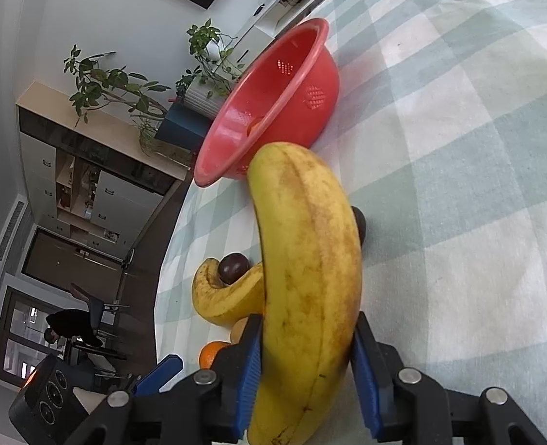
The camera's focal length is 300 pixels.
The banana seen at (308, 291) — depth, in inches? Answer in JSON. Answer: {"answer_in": 3.4}
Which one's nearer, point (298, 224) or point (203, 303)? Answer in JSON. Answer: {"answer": "point (298, 224)"}
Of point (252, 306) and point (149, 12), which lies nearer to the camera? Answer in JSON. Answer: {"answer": "point (252, 306)"}
